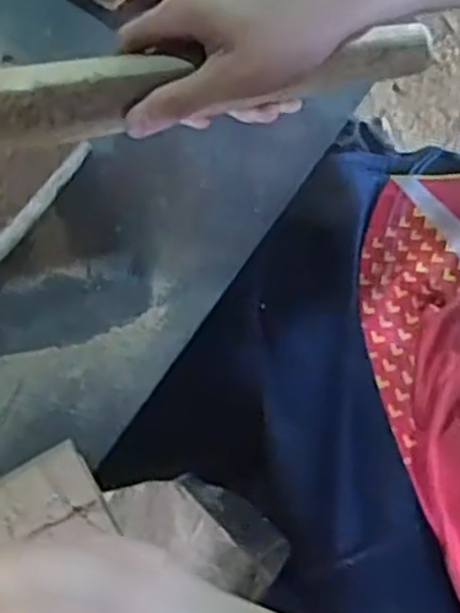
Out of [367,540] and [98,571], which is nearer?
[98,571]

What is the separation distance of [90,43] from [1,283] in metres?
0.159

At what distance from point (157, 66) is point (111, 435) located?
210 mm

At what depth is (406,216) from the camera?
0.488 metres

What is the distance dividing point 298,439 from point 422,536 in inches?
3.17

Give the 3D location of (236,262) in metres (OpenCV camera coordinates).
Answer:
(0.003, -0.027, 0.472)

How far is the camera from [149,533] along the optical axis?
3.681 ft

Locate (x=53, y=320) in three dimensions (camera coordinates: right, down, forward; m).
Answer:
(-0.103, 0.008, 0.454)

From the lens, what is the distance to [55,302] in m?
0.455

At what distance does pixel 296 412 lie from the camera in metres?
0.492

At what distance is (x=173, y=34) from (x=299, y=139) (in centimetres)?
11.8

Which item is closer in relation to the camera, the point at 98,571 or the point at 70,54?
the point at 98,571

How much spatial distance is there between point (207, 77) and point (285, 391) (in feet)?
0.661

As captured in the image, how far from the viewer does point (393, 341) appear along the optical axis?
1.556 feet

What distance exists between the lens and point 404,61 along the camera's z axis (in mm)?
436

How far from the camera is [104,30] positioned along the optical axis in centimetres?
46.9

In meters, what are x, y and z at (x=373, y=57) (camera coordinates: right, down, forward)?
(0.081, -0.140, 0.431)

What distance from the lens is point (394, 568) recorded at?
46.5 cm

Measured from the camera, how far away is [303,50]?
387 mm

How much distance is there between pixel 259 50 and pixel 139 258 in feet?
0.482
